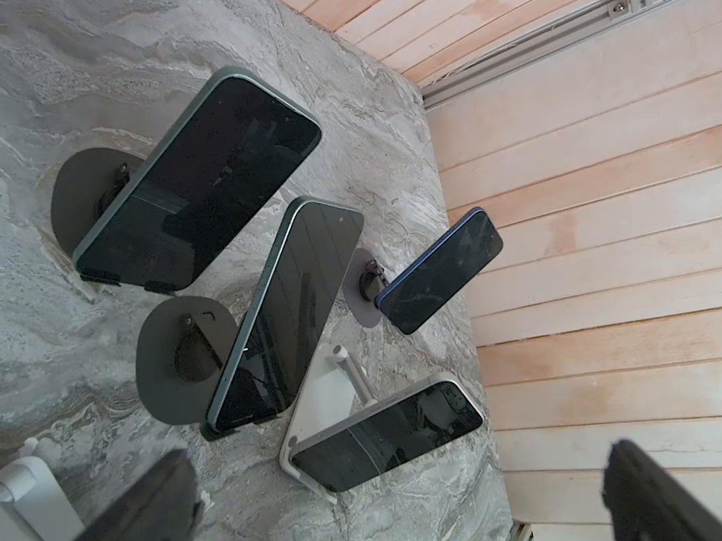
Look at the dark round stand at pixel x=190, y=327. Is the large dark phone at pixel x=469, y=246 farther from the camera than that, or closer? Farther
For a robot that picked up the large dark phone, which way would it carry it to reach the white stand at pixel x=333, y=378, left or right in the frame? Left
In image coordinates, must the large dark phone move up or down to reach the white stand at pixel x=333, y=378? Down
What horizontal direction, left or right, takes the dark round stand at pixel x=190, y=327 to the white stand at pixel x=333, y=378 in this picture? Right
